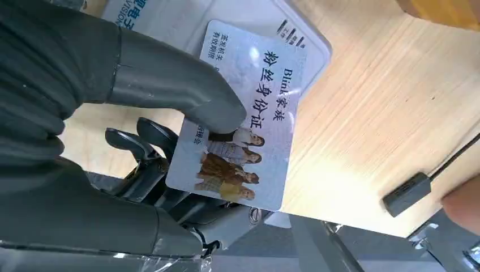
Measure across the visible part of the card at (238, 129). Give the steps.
Real span ~ 8.9 cm
Opposite edges: (222, 198), (262, 37)
Span in pixels = sqrt((262 - 222)**2 + (198 - 37)**2) = 166 px
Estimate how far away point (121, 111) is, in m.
0.15
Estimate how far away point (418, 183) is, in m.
0.36
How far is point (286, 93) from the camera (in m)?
0.13
